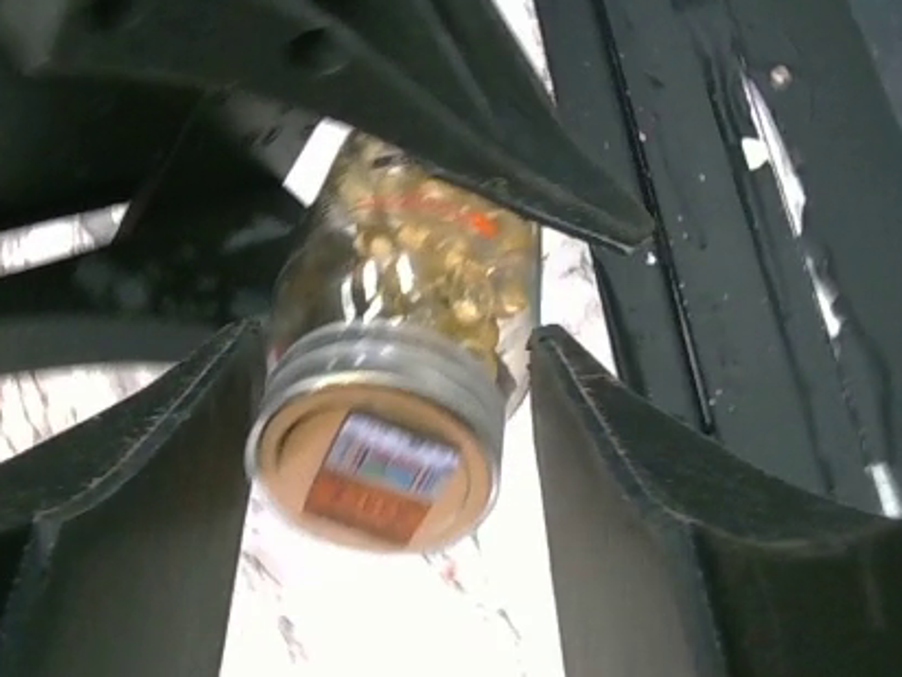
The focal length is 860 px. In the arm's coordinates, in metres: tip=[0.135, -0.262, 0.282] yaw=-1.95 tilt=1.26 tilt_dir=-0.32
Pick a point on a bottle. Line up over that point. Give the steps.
Bottle: pixel (406, 307)
Going straight down, the gripper lands at: (396, 348)
Gap right in the image ≈ 0.005 m
Gap up in the image ≈ 0.002 m
Image right, in the arm's axes = (cos(yaw), sin(yaw)) = (cos(-1.95), sin(-1.95)) = (-0.370, -0.929)
Image up, in the arm's axes = (-sin(yaw), cos(yaw)) = (0.929, -0.370)
Move = gap right × image right + gap up × image up = 0.005 × (-0.370, -0.929) + 0.002 × (0.929, -0.370) = (0.000, -0.005) m
Goal = tip + move = (0.135, -0.262) + (0.000, -0.005) = (0.135, -0.267) m
Length of the move = √(0.000² + (-0.005)²) = 0.005 m
Lined up to begin with (within 0.02 m)? 0.005 < 0.02, so yes
